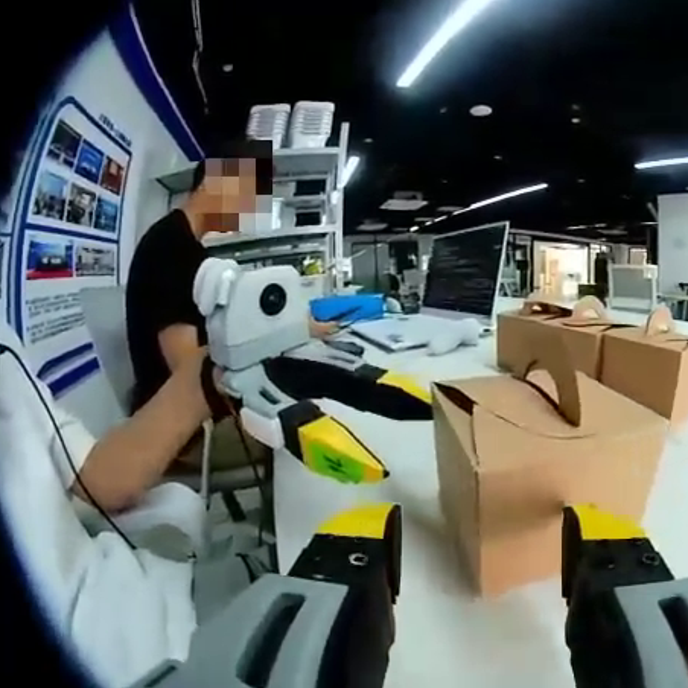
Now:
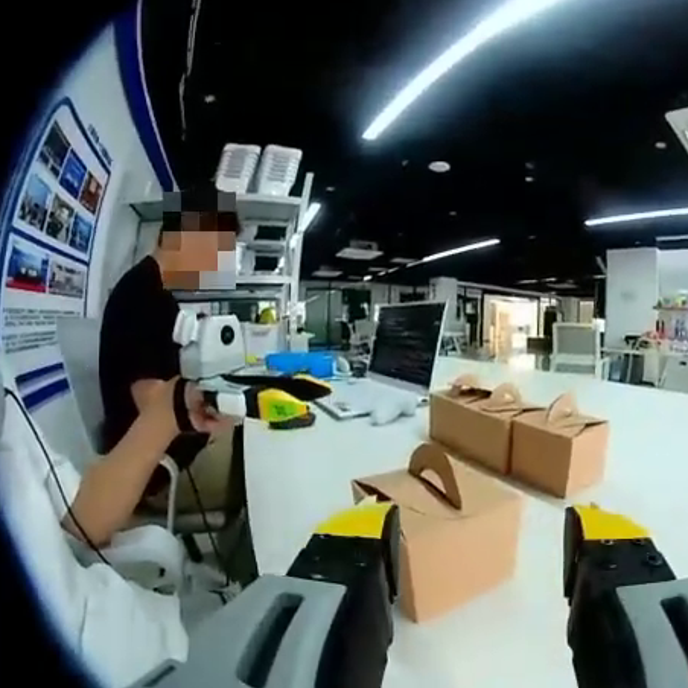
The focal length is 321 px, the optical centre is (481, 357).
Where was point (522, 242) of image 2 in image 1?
[571, 186]
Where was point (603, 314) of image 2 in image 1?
[656, 260]
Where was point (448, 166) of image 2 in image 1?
[490, 110]
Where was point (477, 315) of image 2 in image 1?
[526, 262]
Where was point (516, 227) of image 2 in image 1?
[564, 171]
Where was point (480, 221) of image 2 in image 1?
[526, 166]
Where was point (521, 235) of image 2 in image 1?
[570, 178]
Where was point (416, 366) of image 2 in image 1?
[475, 295]
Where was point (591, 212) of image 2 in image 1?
[640, 155]
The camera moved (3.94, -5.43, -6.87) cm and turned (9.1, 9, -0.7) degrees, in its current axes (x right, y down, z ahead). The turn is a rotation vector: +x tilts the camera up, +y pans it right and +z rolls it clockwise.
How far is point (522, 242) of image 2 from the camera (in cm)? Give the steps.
Same point in image 1: (571, 186)
Lens distortion: too large to triangulate
Estimated depth ≈ 538.9 cm
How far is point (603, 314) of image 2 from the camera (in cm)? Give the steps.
Same point in image 1: (656, 260)
Lens distortion: too large to triangulate
Estimated depth ≈ 550.4 cm
